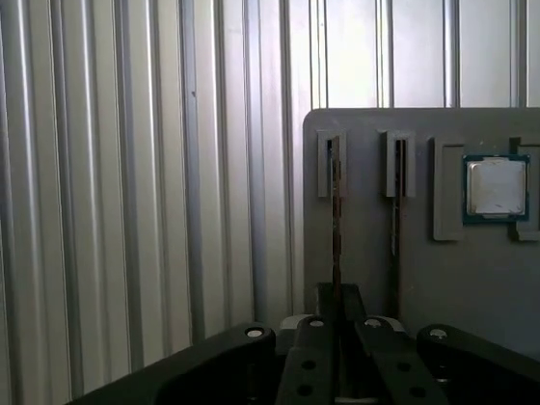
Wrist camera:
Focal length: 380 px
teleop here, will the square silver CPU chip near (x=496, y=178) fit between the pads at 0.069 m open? Yes.
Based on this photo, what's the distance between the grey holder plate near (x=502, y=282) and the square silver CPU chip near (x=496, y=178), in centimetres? 6.3 cm.
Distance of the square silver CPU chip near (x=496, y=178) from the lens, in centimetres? 20.6 cm.
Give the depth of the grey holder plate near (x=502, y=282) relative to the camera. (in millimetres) 221 mm.
